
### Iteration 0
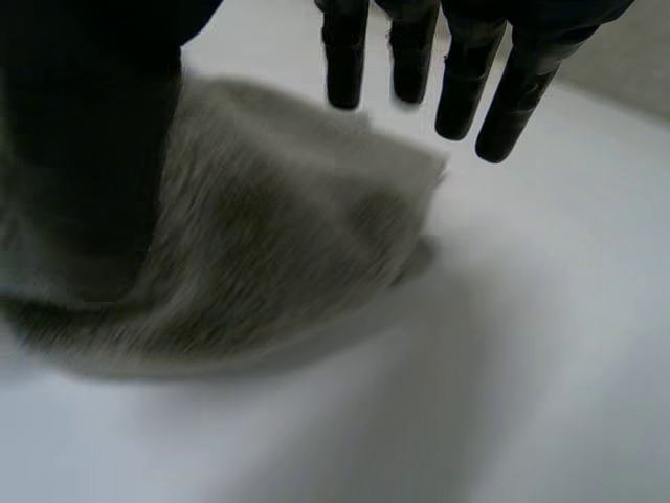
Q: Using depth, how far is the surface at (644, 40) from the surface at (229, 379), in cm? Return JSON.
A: {"value_cm": 63.2}
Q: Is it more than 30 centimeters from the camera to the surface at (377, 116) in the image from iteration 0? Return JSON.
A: {"value": true}
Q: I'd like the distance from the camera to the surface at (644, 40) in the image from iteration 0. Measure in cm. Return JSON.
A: {"value_cm": 51.8}

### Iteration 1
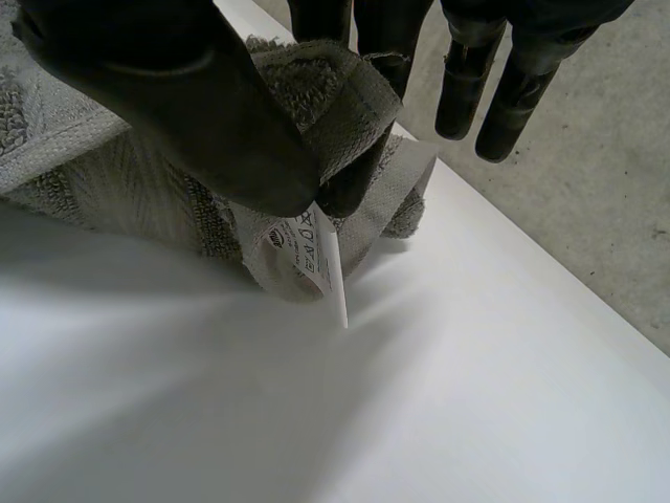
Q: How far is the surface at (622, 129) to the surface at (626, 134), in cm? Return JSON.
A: {"value_cm": 0.8}
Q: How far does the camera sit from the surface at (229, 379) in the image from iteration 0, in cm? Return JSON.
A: {"value_cm": 24.2}
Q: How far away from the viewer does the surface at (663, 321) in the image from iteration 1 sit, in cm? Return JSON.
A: {"value_cm": 52.2}
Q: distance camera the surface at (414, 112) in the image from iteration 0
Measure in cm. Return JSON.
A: {"value_cm": 46.2}
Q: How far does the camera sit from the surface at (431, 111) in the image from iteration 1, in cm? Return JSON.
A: {"value_cm": 65.1}
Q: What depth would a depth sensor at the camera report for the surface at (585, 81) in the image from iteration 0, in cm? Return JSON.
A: {"value_cm": 57.7}
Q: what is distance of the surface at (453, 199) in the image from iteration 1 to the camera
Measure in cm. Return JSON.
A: {"value_cm": 54.5}
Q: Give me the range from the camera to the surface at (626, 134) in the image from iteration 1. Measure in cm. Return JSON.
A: {"value_cm": 51.4}
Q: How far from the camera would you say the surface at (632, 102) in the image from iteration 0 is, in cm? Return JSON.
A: {"value_cm": 54.6}
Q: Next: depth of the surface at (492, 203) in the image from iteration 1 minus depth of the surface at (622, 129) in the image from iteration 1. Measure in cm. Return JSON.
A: {"value_cm": 10.3}
